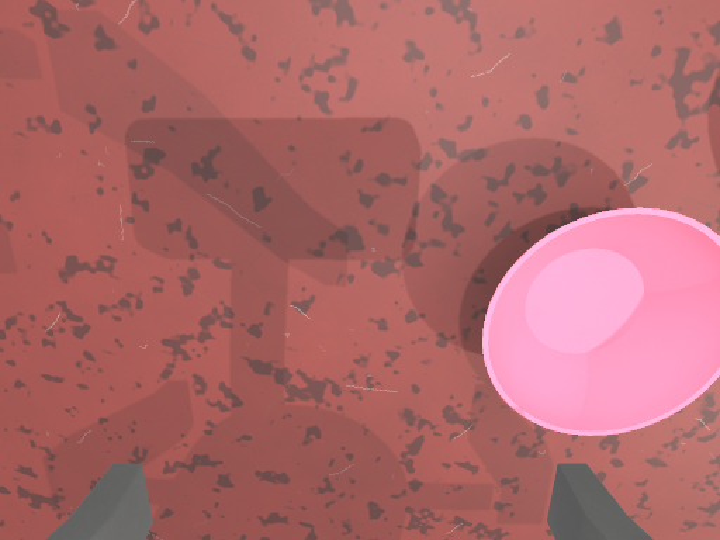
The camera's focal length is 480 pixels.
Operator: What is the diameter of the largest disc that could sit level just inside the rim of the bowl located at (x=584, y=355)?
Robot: 3.1 inches.
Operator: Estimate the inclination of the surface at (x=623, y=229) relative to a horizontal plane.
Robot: 48 deg.
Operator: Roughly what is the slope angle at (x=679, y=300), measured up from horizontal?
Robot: 46 deg.
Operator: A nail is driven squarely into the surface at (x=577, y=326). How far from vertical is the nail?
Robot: 0 deg.
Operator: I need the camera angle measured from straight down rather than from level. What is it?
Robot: 22 deg.
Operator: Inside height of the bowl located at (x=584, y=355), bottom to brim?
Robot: 0.9 inches.
